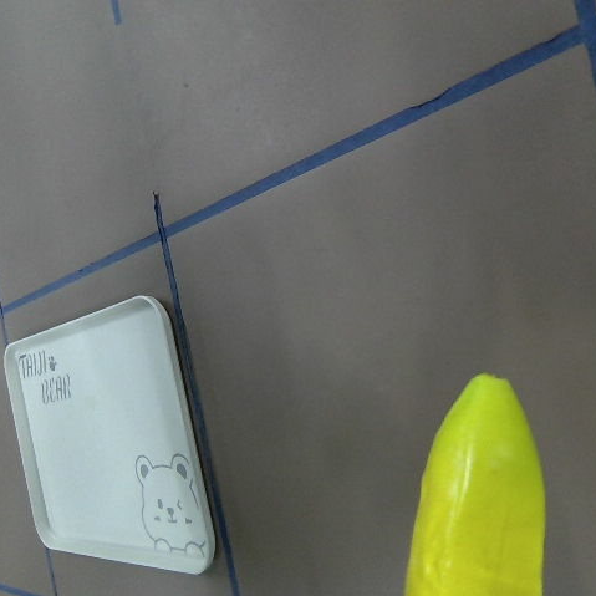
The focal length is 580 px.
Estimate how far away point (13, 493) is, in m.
0.82
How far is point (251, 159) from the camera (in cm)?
45.6
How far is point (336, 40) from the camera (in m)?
0.39
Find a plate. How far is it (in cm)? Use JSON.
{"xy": [95, 382], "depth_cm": 63.9}
